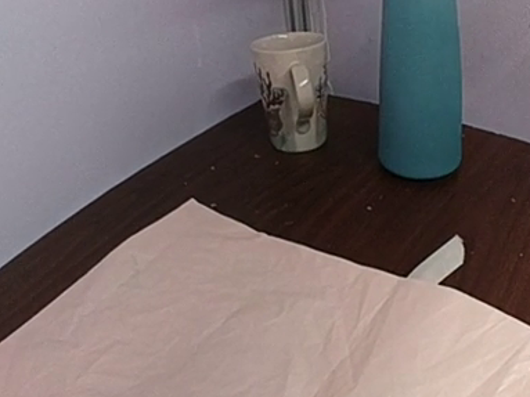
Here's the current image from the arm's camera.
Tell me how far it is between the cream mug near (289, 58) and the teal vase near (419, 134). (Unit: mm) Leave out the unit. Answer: 169
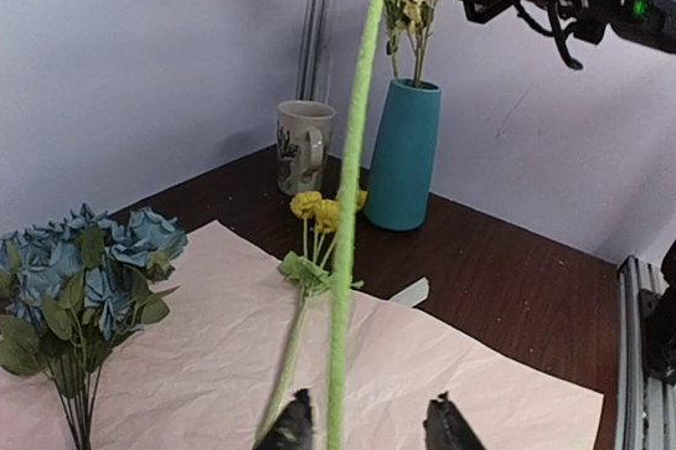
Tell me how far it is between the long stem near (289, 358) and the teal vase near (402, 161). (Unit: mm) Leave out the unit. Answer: 305
